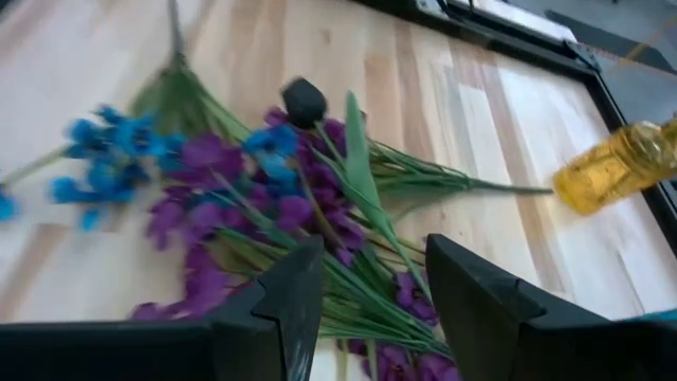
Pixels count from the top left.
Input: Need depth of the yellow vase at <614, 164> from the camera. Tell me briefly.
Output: The yellow vase at <614, 164> is at a depth of 34.9 cm.
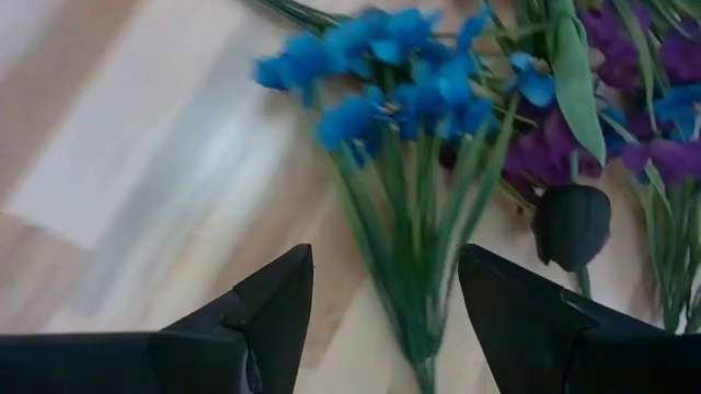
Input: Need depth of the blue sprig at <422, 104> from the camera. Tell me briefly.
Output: The blue sprig at <422, 104> is at a depth of 17.3 cm.
